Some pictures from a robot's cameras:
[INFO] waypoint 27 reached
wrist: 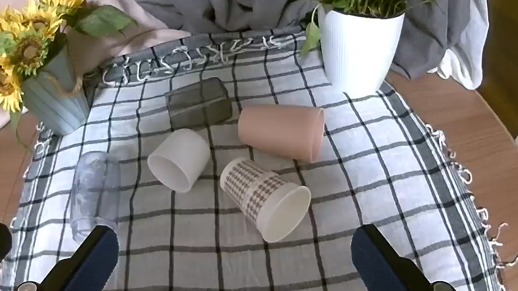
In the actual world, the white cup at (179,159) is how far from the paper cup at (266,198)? My estimate is 12.0 cm.
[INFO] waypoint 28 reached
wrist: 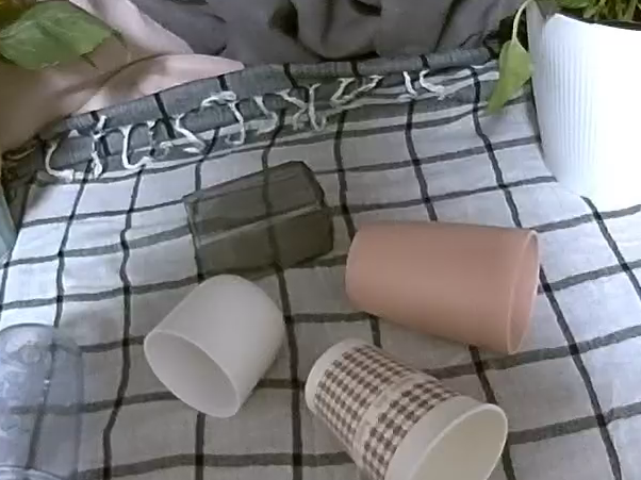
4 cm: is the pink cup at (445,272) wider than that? yes
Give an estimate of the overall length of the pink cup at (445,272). I'd say 11.4 cm.
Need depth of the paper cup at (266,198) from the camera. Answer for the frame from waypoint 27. I'd estimate 29.4 cm.
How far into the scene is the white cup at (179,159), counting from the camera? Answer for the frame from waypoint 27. I'd estimate 35.0 cm.
